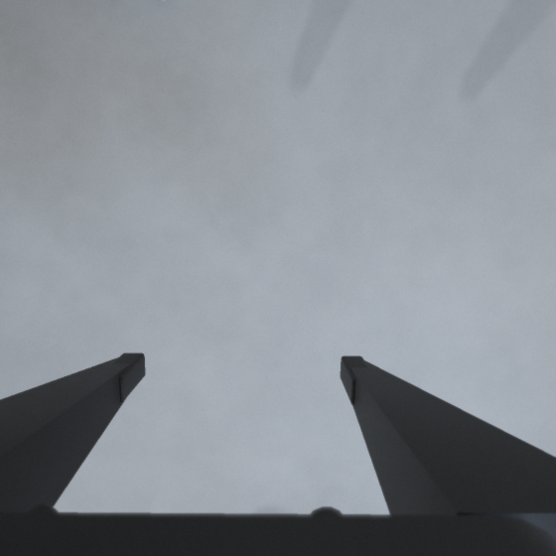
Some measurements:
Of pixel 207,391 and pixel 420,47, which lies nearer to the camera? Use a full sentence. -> Out of pixel 207,391 and pixel 420,47, closest to the camera is pixel 420,47.
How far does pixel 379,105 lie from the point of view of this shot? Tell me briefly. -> The distance between the lens and pixel 379,105 is 0.162 m.
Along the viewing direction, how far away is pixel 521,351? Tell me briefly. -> Judging by eye, pixel 521,351 is 0.185 m from the camera.
